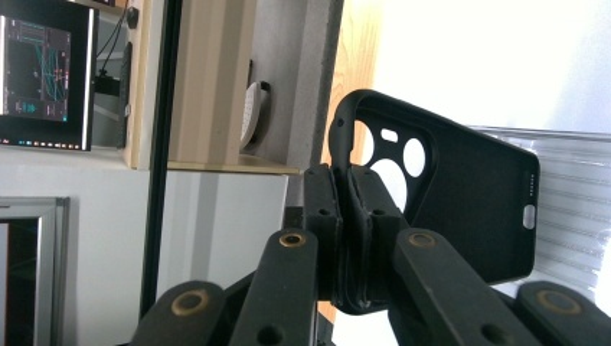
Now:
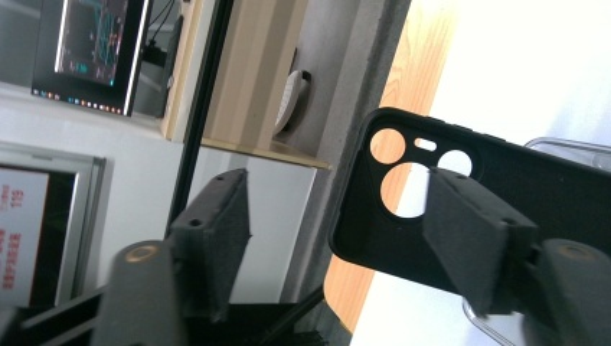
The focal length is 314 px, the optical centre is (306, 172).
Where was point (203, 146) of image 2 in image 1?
[171, 170]
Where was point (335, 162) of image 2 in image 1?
[305, 166]
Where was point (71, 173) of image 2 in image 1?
[33, 218]
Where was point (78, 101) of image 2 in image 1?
[30, 143]
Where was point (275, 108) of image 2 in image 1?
[239, 122]
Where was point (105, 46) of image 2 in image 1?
[53, 83]
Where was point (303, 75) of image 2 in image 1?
[262, 86]
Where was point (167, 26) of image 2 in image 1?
[117, 54]
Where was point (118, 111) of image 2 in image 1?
[76, 147]
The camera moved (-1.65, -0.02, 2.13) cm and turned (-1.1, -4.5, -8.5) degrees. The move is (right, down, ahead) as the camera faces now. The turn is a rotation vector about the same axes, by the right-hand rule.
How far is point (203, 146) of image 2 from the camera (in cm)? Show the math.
In image 1: (171, 170)
Lens distortion: small
Corrected for the turn = (171, 170) rotated by (1.1, 4.5, 8.5) degrees = (201, 147)
Disparity in x = 201 - 203 = -2 px, too small to triangulate
Depth: about 120.5 cm
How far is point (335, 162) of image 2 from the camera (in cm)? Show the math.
In image 1: (305, 166)
Lens distortion: small
Corrected for the turn = (305, 166) rotated by (1.1, 4.5, 8.5) degrees = (331, 162)
Disparity in x = 331 - 335 = -4 px, too small to triangulate
Depth: about 150.8 cm
